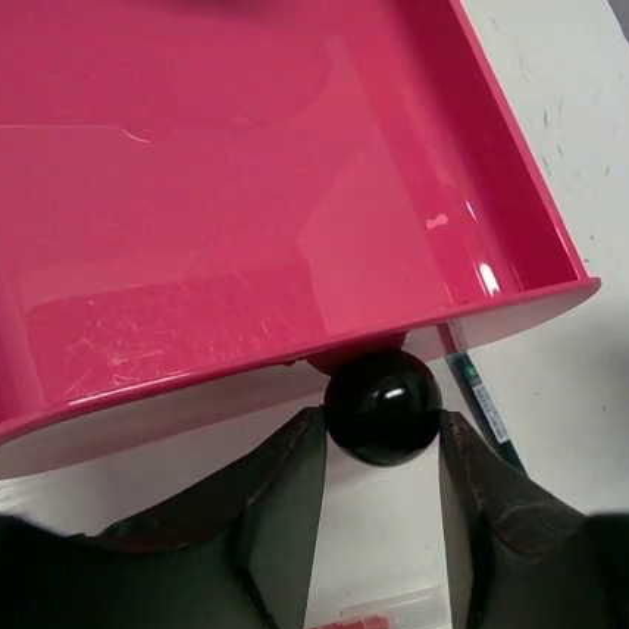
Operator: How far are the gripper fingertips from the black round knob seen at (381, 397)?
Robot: Approx. 0.5 inches
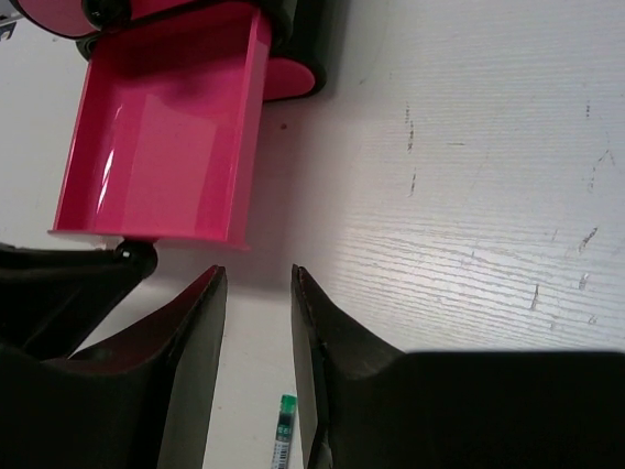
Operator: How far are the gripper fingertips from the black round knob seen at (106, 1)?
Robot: Approx. 8.9 inches
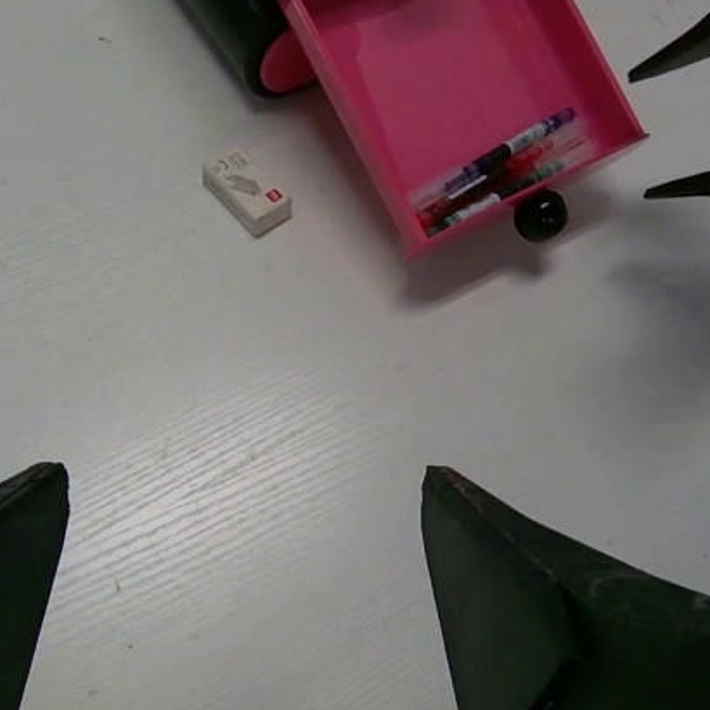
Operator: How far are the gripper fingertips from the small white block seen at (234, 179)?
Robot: Approx. 12.4 inches
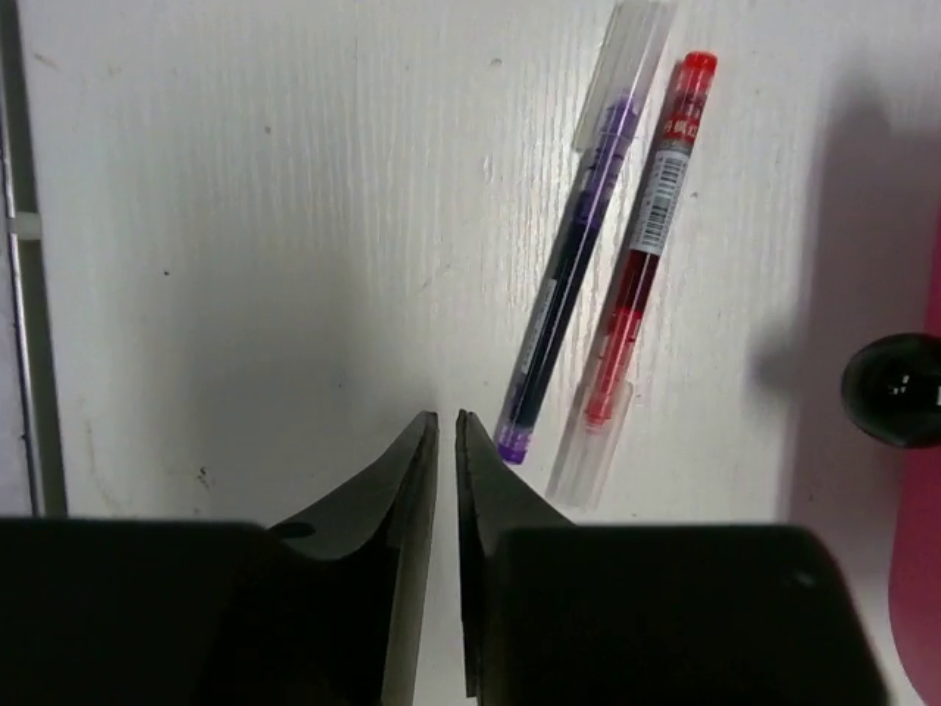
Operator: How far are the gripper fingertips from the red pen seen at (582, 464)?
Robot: Approx. 2.4 inches
